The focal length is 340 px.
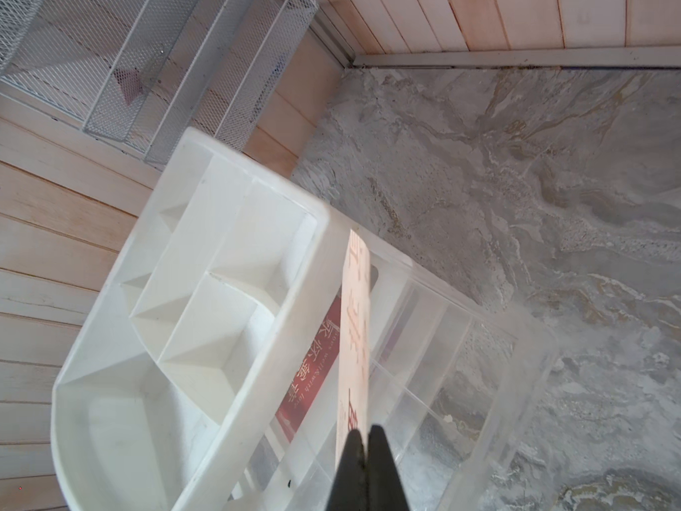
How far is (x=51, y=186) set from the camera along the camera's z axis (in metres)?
0.54

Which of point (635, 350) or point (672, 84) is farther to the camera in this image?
point (672, 84)

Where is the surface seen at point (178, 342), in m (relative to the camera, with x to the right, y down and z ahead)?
(-0.103, 0.052, 0.226)

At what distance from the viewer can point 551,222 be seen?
318mm

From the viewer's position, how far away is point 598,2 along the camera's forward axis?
1.097ft

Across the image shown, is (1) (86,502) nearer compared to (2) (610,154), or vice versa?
(1) (86,502)

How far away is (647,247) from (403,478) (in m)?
0.30

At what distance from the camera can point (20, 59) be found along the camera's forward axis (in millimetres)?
420

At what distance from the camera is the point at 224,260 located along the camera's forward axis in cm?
22.3

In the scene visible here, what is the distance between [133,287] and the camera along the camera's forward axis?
293 millimetres

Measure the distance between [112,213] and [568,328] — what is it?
0.67 m

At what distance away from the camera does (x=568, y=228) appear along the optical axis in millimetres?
305

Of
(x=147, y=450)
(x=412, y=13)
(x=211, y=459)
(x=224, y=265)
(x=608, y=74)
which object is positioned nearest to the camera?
(x=211, y=459)

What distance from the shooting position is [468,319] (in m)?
0.34

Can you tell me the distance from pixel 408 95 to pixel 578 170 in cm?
28.8

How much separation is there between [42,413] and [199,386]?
63.3cm

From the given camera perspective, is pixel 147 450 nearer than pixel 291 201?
No

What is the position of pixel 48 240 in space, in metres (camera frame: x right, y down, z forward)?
(-0.448, -0.021, 0.560)

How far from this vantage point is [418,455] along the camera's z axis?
337mm

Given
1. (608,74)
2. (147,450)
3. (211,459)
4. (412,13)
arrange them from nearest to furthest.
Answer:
(211,459), (147,450), (608,74), (412,13)

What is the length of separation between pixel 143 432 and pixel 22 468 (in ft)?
1.95

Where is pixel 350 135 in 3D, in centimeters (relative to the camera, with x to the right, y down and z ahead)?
(2.1, -19.7, 59.1)

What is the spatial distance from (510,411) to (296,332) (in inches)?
8.82
